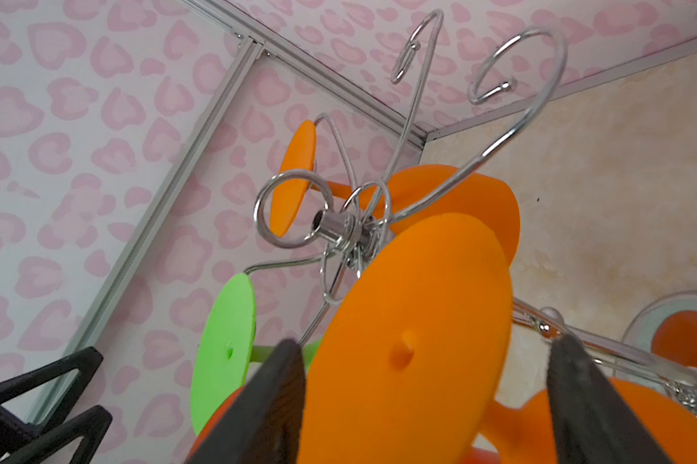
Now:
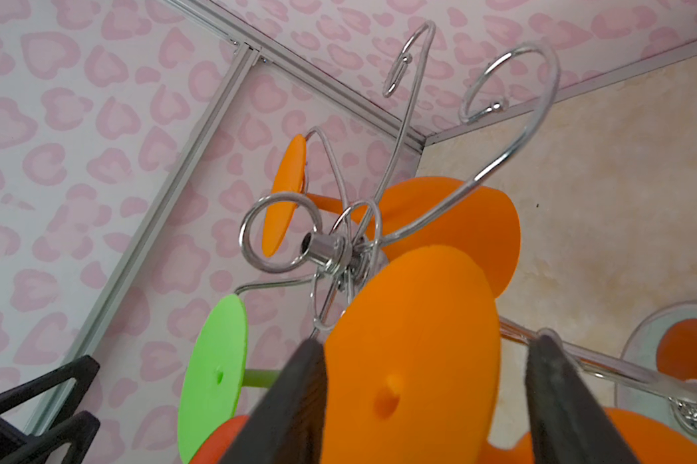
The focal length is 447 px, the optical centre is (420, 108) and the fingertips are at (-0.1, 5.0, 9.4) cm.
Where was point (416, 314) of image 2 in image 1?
[428, 275]
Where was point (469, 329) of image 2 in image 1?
[483, 288]
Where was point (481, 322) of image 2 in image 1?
[495, 283]
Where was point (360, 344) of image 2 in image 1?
[374, 308]
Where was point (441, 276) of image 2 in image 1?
[455, 239]
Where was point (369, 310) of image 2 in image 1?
[382, 276]
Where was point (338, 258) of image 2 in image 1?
[348, 236]
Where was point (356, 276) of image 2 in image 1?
[365, 253]
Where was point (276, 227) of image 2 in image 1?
[288, 203]
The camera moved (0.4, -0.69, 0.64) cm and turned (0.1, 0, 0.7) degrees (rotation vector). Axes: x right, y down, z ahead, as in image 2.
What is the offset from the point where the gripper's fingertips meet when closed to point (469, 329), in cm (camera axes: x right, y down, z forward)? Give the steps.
In image 1: (483, 288)
Lens distortion: small
Corrected for the turn = (483, 288) rotated by (-0.1, 0, -0.7) degrees = (485, 288)
Disparity in y = 288 − 329 = -41 px
Pixels from centre = 288 − 108 = 180 px
Depth = (focal length × move down − pixels from centre × move ahead) ÷ disparity = (447 × (-0.69) − 180 × 0.64) ÷ (-41) = (-308.43 − 115.2) ÷ (-41) = -423.63 ÷ (-41) = 10.3 cm
Right of the camera ≈ 1.1 cm
Down from the camera ≈ 4.8 cm
Offset = (right, down, depth) − fingertips = (1.1, 4.8, 10.3) − (-0.1, 5.0, 9.4) = (1.2, -0.2, 0.9) cm
Between the fingers? maybe
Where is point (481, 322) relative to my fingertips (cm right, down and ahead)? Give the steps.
In image 1: (495, 283)
Lens distortion: small
Corrected for the turn = (495, 283) rotated by (-0.1, 0, -0.7) degrees = (497, 283)
Disparity in y = 283 − 322 = -39 px
Pixels from centre = 283 − 108 = 175 px
Depth = (focal length × move down − pixels from centre × move ahead) ÷ disparity = (447 × (-0.69) − 175 × 0.64) ÷ (-39) = (-308.43 − 112) ÷ (-39) = -420.43 ÷ (-39) = 10.8 cm
Right of the camera ≈ 1.5 cm
Down from the camera ≈ 4.8 cm
Offset = (right, down, depth) − fingertips = (1.5, 4.8, 10.8) − (-0.1, 5.0, 9.4) = (1.6, -0.2, 1.4) cm
Between the fingers? maybe
